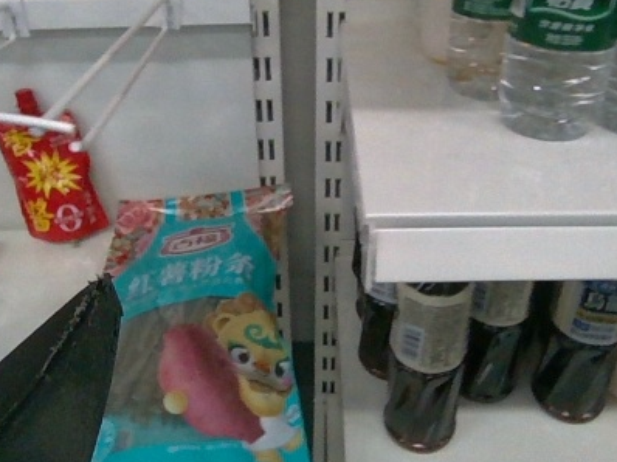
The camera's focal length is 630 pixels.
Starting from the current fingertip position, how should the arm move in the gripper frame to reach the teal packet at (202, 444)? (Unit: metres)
left: 0.087, down: 0.326, forward: 0.207
